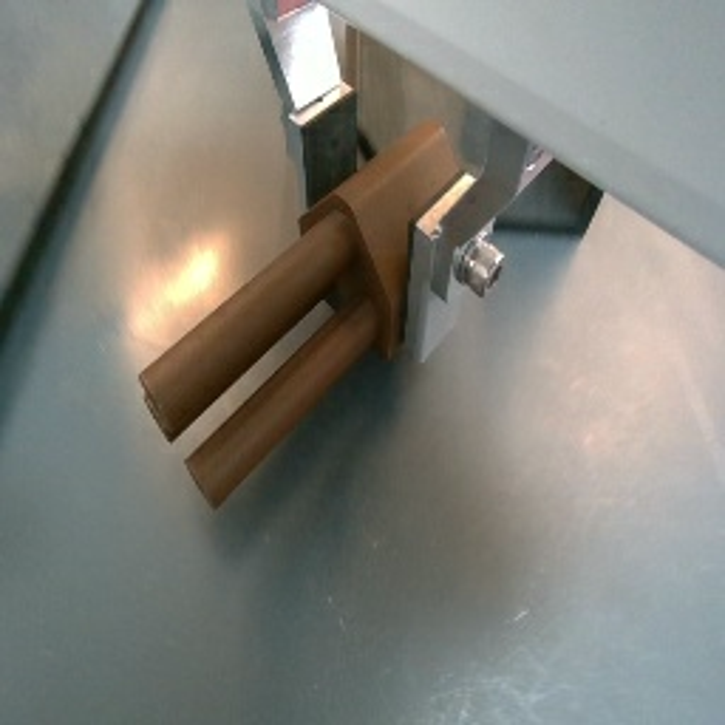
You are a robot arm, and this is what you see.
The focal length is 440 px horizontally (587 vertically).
what's the gap in depth from the spot at (109,505) to the spot at (100,46)
In inches, please. Answer in JSON.
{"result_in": 3.3}
How far is the spot at (174,375) from where the picture was taken in inches? Answer in JSON.
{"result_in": 4.2}
4.3 inches — is the spot at (244,80) closer than that to the camera? Answer in JSON.
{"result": false}
From the camera, how far is the spot at (369,683) in inches? Answer in JSON.
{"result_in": 4.5}
I'm trying to tell which is farther from the camera, the spot at (434,355) or the spot at (43,89). Answer in JSON.
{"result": "spot at (43,89)"}
